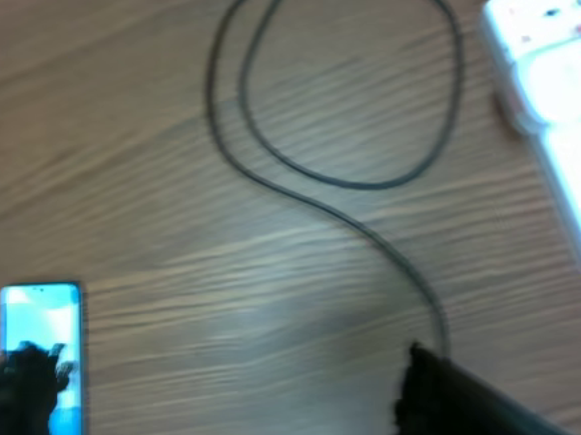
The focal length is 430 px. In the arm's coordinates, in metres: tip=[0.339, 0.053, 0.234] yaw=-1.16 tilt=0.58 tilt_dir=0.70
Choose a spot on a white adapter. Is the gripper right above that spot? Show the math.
White adapter: pixel (579, 108)
Spot straight below the gripper: (294, 294)
Gap right in the picture: about 0.175 m
Gap up in the picture: about 0.117 m
Picture right, in the arm's axes = (cos(yaw), sin(yaw)) = (cos(-1.16), sin(-1.16)) = (0.399, -0.917)
Picture up, in the arm's axes = (-sin(yaw), cos(yaw)) = (0.917, 0.399)
Move = gap right * picture right + gap up * picture up = 0.175 * (0.399, -0.917) + 0.117 * (0.917, 0.399) = (0.177, -0.114) m
Target = tip + move = (0.339, 0.053) + (0.177, -0.114) = (0.516, -0.061) m
Distance to move = sqrt(0.177^2 + (-0.114)^2) = 0.211 m
Lined up (within 0.02 m)? 0.211 >= 0.02, so no
